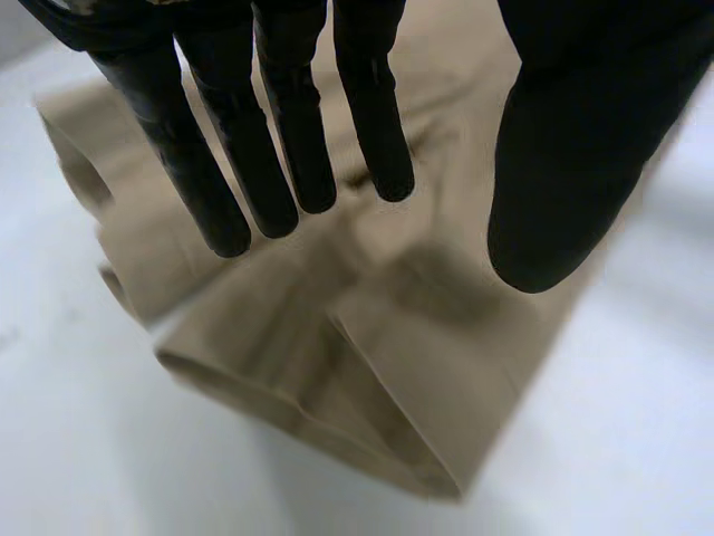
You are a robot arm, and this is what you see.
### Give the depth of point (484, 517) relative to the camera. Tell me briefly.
17.0 centimetres, roughly.

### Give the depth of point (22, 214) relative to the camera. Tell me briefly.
34.6 centimetres, roughly.

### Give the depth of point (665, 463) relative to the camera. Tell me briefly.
17.5 centimetres, roughly.

